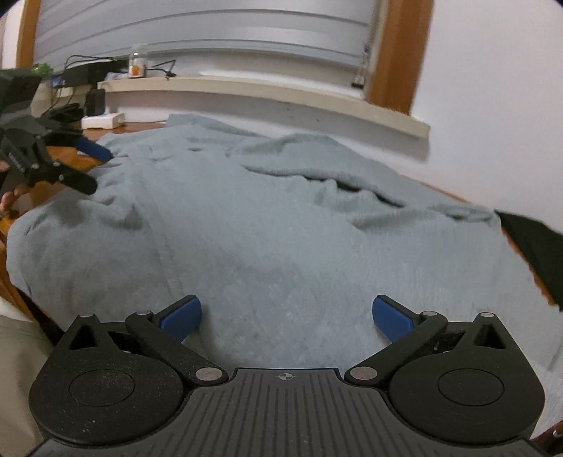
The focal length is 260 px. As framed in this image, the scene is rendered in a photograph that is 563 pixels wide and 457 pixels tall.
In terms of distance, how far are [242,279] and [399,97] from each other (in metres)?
0.394

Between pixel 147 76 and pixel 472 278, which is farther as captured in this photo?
pixel 147 76

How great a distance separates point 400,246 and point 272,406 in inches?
8.77

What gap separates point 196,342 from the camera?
0.133 meters

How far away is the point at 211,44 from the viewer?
1.428ft

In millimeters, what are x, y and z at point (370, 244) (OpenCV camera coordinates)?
(73, 5, 229)

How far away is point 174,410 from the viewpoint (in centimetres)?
4.4

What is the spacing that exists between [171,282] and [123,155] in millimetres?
239

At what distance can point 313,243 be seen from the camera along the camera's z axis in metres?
0.211

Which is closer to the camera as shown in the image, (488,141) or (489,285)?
(489,285)

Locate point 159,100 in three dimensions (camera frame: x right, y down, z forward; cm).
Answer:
(-28.0, -30.0, 46.7)

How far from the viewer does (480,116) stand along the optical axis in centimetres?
34.4

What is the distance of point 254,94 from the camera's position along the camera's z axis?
1.309 ft

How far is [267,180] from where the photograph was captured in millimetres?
282

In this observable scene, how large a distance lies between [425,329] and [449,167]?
1.461ft

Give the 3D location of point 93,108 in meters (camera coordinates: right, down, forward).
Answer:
(-0.468, -0.311, 0.444)

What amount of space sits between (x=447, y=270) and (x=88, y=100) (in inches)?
29.92

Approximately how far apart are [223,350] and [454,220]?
0.351 m

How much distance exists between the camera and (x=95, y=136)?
0.405 m

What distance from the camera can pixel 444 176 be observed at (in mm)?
420

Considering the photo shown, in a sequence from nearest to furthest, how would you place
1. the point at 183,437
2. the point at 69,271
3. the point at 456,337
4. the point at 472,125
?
1. the point at 183,437
2. the point at 456,337
3. the point at 69,271
4. the point at 472,125

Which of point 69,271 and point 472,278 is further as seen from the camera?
point 472,278

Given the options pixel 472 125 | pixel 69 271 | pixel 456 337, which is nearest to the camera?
pixel 456 337
